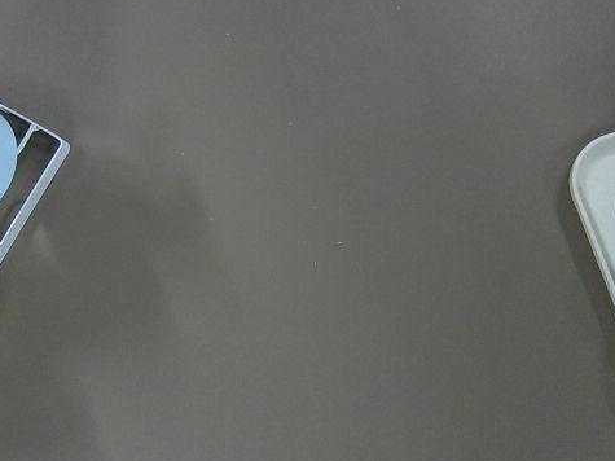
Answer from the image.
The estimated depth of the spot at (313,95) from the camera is 42.9 cm.
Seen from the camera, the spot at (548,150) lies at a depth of 42.5 cm.
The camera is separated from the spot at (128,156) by 42.4 cm.
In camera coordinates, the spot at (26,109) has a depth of 42.7 cm.
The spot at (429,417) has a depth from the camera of 40.3 cm.
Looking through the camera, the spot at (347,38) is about 43.4 cm away.
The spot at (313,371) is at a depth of 40.7 cm.
